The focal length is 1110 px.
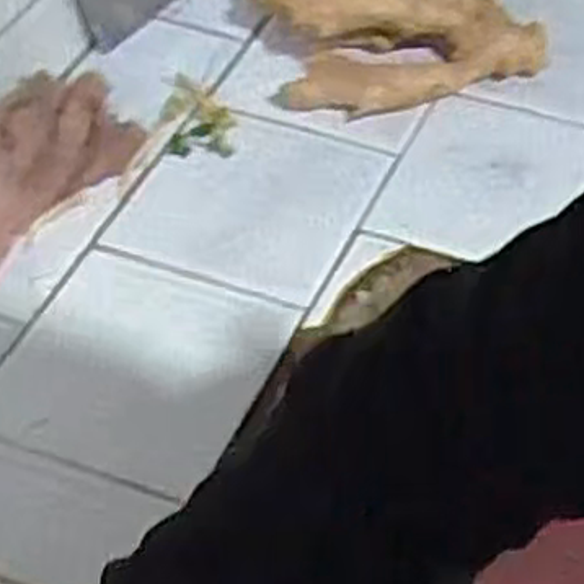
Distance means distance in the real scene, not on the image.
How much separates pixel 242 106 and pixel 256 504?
0.451 metres

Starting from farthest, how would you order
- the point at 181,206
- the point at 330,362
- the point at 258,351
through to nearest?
the point at 181,206
the point at 258,351
the point at 330,362

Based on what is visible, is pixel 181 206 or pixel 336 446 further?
pixel 181 206

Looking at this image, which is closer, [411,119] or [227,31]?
[411,119]

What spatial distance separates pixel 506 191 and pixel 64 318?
0.292m

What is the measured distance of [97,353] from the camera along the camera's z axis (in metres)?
0.682

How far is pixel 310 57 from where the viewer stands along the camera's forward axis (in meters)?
0.804

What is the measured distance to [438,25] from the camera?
80.2cm

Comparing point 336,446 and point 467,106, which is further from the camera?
point 467,106

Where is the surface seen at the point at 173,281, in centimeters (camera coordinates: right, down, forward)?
(-7.3, -0.5, 71.3)

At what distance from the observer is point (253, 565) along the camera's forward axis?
40.9cm

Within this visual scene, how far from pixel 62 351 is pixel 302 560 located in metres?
0.313

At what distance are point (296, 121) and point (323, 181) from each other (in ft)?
0.189

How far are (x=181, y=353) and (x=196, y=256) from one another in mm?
75

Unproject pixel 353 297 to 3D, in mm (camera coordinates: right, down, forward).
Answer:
(38, 4, 695)

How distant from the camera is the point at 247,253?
72.9 centimetres

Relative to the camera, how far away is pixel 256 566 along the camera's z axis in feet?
1.342

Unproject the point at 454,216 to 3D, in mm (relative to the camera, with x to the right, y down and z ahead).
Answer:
(106, -49, 724)

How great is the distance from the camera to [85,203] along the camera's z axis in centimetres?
74.6

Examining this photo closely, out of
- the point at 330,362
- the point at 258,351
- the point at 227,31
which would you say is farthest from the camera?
the point at 227,31

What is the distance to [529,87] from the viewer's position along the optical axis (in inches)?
30.64

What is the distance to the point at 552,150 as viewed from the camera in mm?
751

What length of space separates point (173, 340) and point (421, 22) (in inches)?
11.63
